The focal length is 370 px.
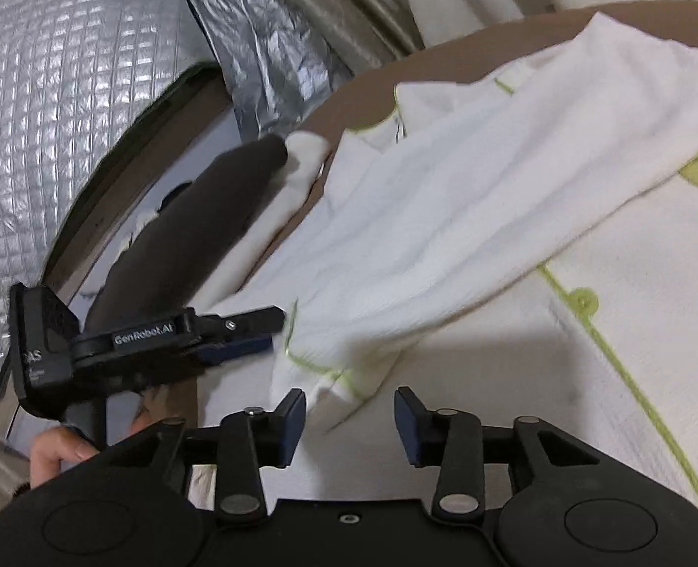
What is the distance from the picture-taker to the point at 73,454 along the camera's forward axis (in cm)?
15.1

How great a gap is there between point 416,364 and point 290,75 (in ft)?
3.545

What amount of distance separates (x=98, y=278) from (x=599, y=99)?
1.127 metres

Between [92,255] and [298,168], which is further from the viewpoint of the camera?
[92,255]

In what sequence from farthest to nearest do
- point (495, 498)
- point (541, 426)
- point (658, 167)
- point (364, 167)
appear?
point (364, 167), point (658, 167), point (495, 498), point (541, 426)

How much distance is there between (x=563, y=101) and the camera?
231 millimetres

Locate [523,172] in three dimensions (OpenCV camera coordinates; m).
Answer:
(0.111, -0.073, 0.217)

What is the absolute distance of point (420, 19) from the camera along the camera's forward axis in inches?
28.80

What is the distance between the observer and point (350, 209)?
1.129 feet

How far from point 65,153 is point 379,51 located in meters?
0.977

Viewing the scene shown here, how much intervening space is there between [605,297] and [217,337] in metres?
0.210

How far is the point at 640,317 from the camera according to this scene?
0.130m

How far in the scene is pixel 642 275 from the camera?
13.9 cm

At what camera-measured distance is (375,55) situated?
105.8 cm

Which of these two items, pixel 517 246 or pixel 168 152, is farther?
pixel 168 152

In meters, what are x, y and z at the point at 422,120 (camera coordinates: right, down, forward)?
(0.074, -0.167, 0.354)

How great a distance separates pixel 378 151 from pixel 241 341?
25.3cm

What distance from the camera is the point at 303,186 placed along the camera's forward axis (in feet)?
1.426

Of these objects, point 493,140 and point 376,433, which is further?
point 493,140

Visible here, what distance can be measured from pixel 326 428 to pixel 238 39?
3.847ft

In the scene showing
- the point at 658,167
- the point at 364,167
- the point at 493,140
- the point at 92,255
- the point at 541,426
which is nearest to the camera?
the point at 541,426

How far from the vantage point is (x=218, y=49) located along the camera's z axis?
0.950 meters

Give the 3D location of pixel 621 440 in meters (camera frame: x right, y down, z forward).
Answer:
(0.106, 0.058, 0.108)
